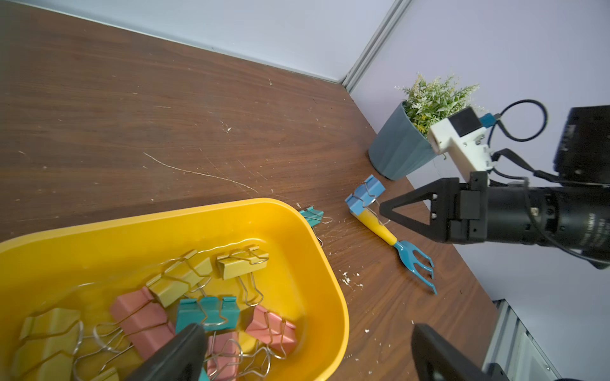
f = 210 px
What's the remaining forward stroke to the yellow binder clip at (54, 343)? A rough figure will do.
1 inch
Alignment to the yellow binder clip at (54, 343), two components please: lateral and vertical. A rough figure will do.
left: 7 inches, down: 2 inches
